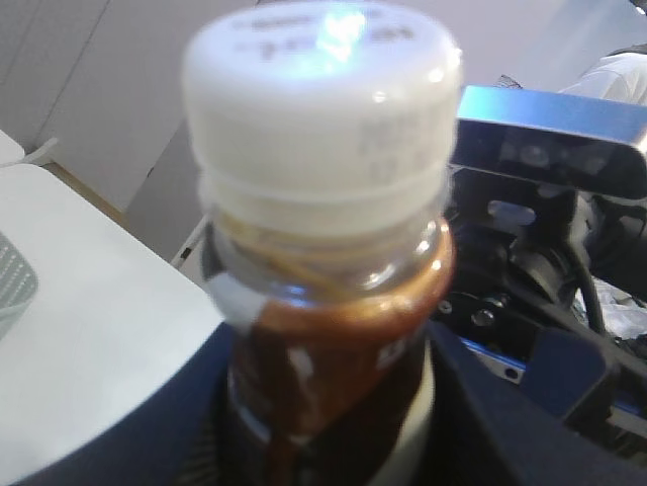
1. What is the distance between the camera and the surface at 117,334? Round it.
57 centimetres
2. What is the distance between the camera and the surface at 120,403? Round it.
50 centimetres
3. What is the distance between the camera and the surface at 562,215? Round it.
20 centimetres
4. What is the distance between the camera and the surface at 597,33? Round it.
258 centimetres
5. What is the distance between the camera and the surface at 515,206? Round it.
21 centimetres
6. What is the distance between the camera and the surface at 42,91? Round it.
166 centimetres
